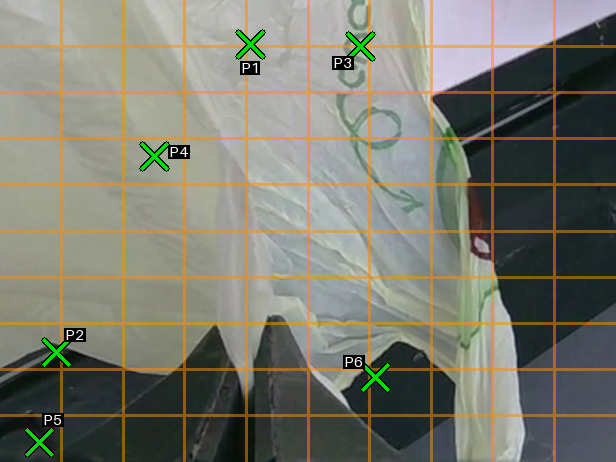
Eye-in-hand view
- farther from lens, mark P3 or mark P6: mark P6
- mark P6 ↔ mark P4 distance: 17.8 cm
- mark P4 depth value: 24.0 cm
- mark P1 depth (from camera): 24.3 cm
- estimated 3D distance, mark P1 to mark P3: 3.7 cm
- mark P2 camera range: 28.2 cm
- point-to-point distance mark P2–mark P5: 3.6 cm
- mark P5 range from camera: 27.8 cm
